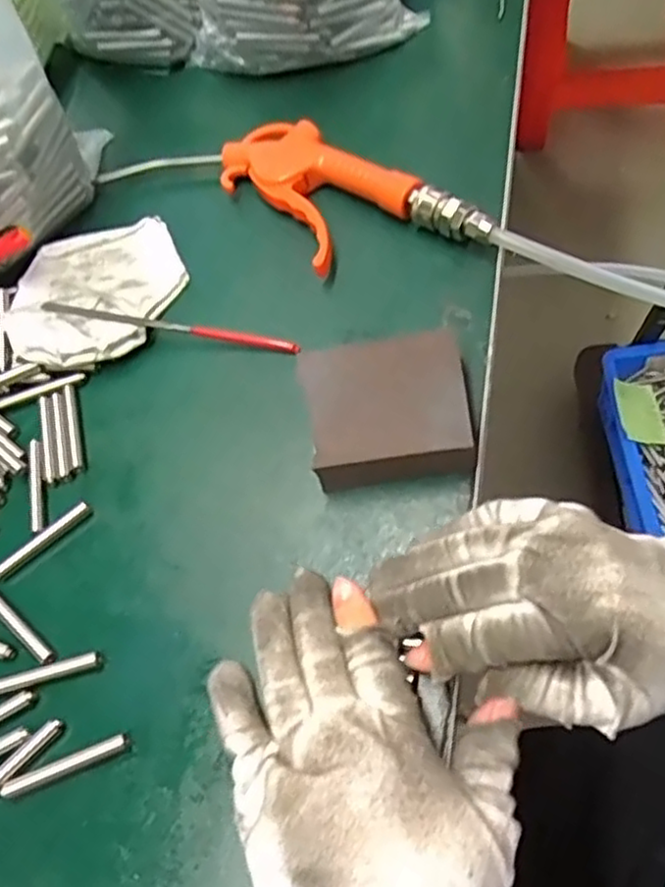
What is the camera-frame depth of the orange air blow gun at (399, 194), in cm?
42.3
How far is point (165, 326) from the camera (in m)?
0.404
